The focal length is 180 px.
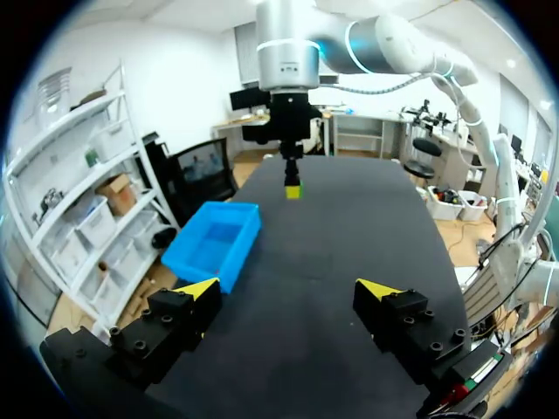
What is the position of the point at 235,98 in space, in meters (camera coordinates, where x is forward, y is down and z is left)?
(2.752, -2.078, 0.936)

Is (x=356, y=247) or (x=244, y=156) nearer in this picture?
(x=356, y=247)

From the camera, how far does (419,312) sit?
6.0cm

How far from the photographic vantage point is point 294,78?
0.208 meters

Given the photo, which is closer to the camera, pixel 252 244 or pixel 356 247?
pixel 356 247

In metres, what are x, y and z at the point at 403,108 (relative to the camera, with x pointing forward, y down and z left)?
(2.058, -1.603, -1.776)

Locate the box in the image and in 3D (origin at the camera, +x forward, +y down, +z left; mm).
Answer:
(215, 243), at (461, 81, 192)

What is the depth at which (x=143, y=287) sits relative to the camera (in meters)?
1.058

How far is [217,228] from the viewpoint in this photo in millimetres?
510

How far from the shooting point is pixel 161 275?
1.241m

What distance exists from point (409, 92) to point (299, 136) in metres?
3.379

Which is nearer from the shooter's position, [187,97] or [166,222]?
[166,222]

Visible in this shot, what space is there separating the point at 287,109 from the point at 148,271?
1.753 m

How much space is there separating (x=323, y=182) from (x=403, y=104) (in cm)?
300.5

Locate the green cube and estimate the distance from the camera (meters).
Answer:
(293, 189), 0.299 meters

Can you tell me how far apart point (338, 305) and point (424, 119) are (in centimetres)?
247.5

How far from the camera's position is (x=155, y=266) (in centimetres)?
130.6

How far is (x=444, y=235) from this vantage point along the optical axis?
4.447 ft

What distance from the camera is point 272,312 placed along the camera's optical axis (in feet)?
1.004
